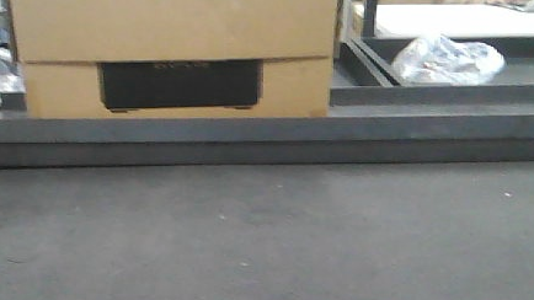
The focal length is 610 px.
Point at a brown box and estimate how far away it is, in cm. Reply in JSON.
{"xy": [128, 32], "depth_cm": 87.1}
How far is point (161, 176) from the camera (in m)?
0.92
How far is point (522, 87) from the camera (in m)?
1.19
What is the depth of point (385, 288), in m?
0.66
